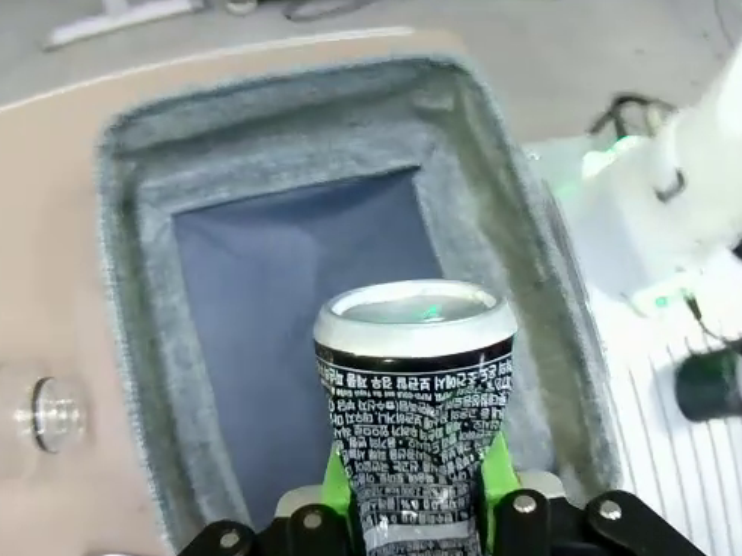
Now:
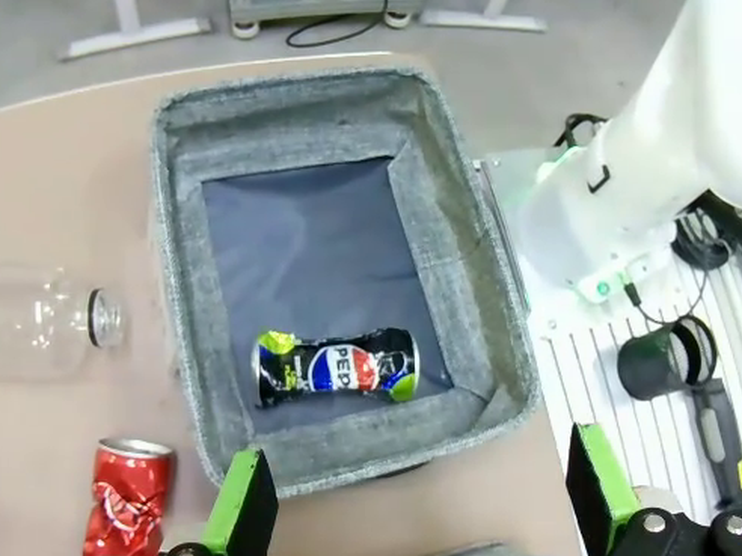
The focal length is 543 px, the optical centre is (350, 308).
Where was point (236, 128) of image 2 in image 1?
[213, 142]
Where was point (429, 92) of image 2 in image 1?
[471, 86]
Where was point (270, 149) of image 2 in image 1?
[260, 166]
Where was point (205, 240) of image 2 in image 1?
[180, 295]
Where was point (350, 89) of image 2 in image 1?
[362, 83]
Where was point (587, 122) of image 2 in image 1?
[634, 104]
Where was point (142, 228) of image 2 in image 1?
[103, 278]
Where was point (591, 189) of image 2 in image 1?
[660, 196]
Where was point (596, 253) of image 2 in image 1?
[658, 265]
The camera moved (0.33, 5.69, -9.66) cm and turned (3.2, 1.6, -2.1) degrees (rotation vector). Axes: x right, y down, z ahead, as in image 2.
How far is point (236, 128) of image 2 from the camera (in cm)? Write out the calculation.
Match in image 1: (213, 142)
Lens distortion: too large to triangulate
Depth ~ 40.5 cm
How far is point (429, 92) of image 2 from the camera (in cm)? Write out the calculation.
Match in image 1: (471, 86)
Lens distortion: too large to triangulate
Depth ~ 39.7 cm
